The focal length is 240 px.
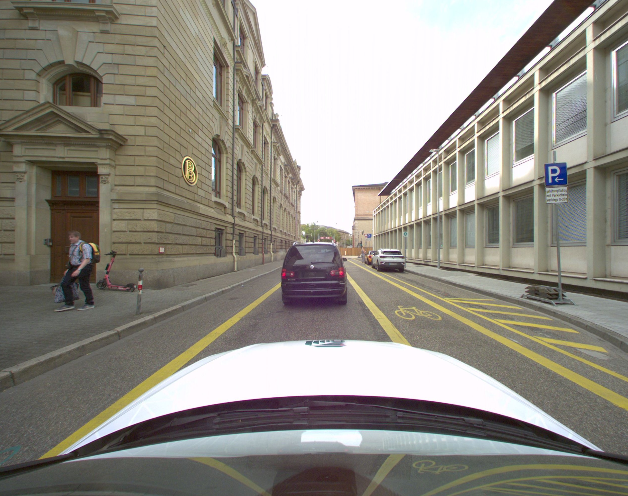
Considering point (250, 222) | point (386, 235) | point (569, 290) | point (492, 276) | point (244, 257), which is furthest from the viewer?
point (386, 235)

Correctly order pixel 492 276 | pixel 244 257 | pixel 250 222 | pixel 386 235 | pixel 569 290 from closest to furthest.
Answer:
pixel 569 290 < pixel 492 276 < pixel 244 257 < pixel 250 222 < pixel 386 235

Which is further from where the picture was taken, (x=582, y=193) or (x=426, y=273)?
(x=426, y=273)

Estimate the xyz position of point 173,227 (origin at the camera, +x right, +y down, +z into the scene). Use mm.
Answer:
(-5335, -761, 9361)

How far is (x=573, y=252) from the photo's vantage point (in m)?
8.22

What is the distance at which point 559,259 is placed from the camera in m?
8.72

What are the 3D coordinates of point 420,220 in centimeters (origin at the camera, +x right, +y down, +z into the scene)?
(966, -245, 2154)

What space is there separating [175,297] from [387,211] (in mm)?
31665

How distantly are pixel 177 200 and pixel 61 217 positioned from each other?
3.80 meters

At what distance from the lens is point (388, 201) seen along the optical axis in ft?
113

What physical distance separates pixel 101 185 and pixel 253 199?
1308 centimetres

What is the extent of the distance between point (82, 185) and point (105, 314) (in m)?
6.22

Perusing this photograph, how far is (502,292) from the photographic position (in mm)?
7922

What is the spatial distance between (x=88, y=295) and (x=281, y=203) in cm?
2785

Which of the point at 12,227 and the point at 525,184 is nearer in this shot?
the point at 12,227

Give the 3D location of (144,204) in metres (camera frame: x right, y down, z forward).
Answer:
(-5.78, -1.48, 8.46)

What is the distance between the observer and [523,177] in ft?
34.1

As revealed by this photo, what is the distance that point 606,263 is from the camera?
722cm

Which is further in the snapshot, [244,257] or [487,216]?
[244,257]

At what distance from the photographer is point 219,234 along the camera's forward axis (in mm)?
14136

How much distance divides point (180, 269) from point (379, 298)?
7653mm

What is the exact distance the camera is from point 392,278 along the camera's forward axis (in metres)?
12.8

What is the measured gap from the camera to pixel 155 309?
5.96 metres
